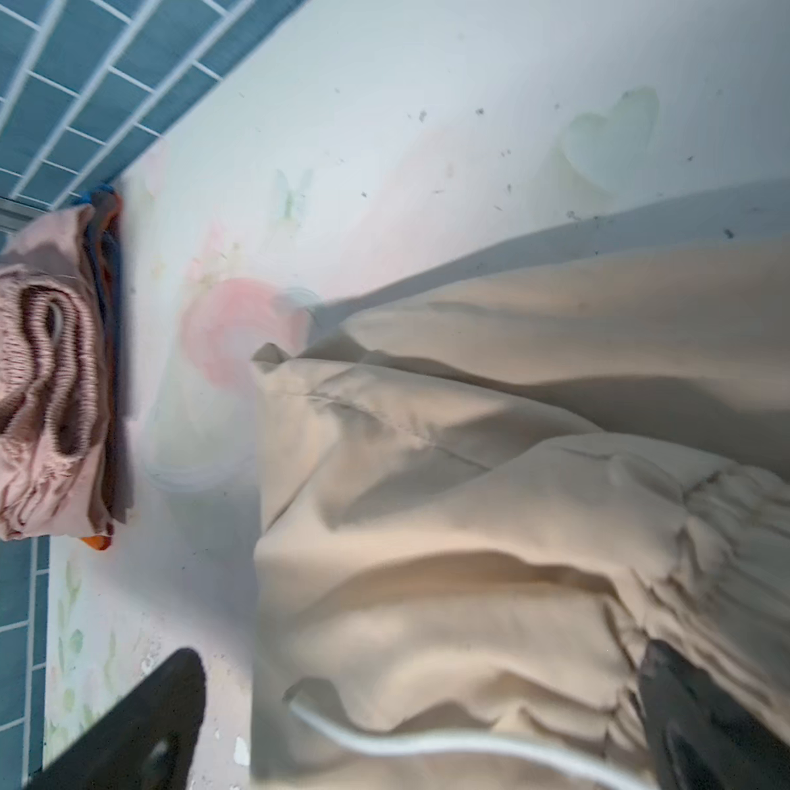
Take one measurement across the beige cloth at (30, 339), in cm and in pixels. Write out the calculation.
Actual span ≈ 30.4 cm
Edges: (26, 227), (37, 535)
Span in pixels = √((37 − 26)² + (535 − 227)²) = 308 px
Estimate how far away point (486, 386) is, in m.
0.177
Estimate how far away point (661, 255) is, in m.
0.141
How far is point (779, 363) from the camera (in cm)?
12.5
